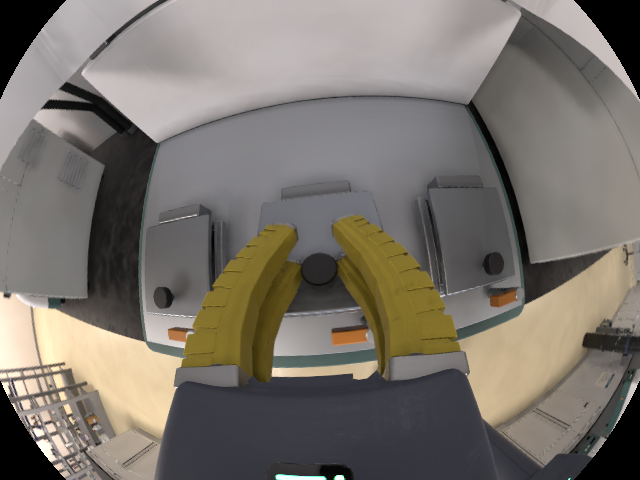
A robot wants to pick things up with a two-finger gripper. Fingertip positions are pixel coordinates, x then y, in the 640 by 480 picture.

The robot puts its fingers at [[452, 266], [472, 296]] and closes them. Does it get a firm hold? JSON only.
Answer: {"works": false, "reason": "misses"}

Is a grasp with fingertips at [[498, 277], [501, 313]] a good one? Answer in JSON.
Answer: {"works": true}

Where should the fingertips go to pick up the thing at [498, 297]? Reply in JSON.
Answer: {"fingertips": [[495, 281], [497, 310]]}

